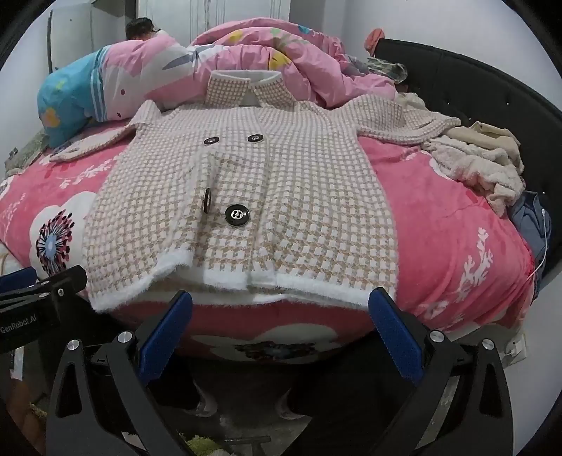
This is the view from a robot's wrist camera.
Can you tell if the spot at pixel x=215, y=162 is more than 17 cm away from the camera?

Yes

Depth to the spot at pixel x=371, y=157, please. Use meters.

0.371 m

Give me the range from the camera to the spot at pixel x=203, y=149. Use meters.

0.333 m

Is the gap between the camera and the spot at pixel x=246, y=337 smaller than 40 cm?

Yes

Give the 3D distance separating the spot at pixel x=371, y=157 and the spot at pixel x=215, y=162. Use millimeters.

284 mm

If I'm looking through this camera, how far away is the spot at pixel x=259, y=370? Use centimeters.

58.2 cm

